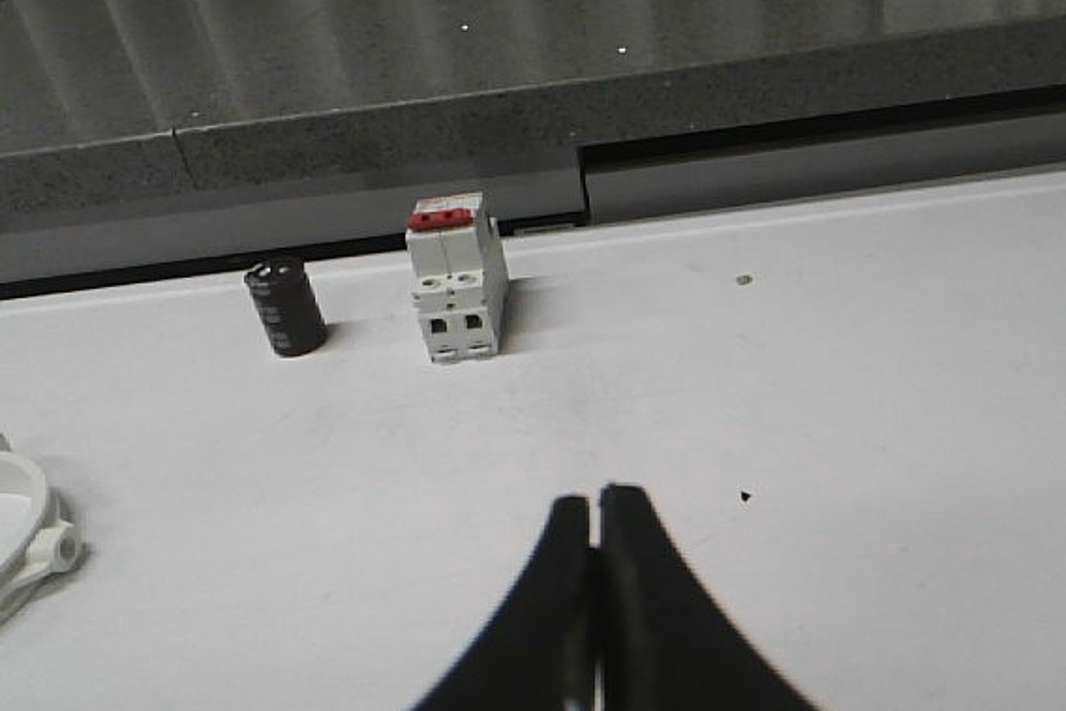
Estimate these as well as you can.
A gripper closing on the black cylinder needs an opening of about 3 centimeters.
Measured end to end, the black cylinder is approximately 5 centimeters.
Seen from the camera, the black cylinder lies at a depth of 47 centimeters.
